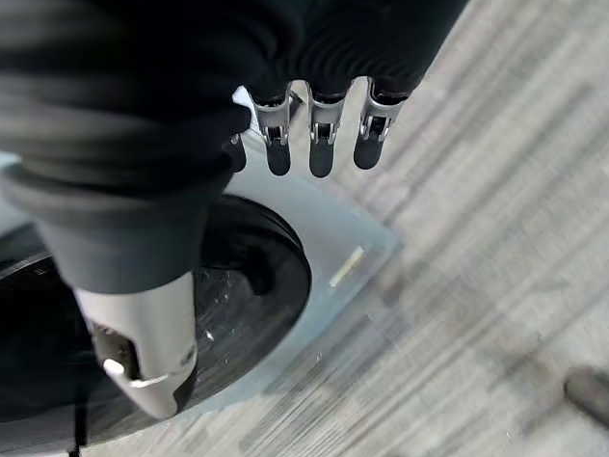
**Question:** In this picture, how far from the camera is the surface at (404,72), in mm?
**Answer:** 88 mm or so.

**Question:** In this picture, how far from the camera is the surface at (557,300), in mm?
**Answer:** 492 mm or so.

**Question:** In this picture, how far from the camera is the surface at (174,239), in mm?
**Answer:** 63 mm or so.

